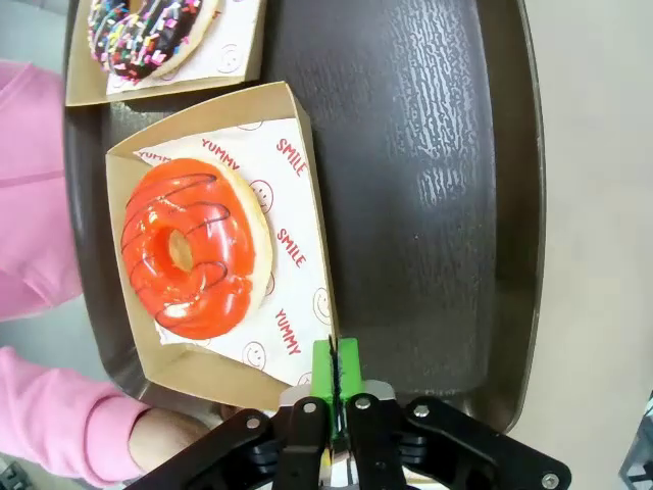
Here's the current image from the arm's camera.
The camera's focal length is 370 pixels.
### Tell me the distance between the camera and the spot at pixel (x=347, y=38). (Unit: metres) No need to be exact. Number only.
0.17

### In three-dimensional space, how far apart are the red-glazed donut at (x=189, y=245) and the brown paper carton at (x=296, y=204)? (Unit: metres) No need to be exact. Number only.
0.05

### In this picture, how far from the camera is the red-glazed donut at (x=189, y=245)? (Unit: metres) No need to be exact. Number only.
0.16

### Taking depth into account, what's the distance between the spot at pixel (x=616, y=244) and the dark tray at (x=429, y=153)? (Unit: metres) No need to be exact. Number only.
0.32

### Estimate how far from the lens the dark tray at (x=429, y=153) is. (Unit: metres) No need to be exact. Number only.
0.17

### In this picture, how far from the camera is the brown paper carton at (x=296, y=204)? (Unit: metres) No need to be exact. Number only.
0.17

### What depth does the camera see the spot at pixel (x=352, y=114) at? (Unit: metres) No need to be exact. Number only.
0.18

